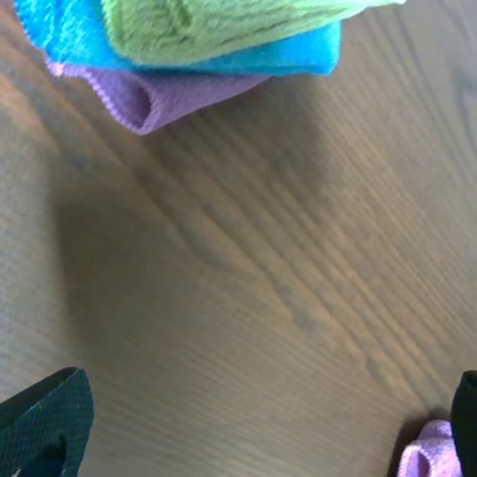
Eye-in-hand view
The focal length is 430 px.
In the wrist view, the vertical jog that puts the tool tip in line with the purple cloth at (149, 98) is 4.5 cm up.
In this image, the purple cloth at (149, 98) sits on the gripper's left.
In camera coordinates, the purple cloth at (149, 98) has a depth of 18.6 cm.
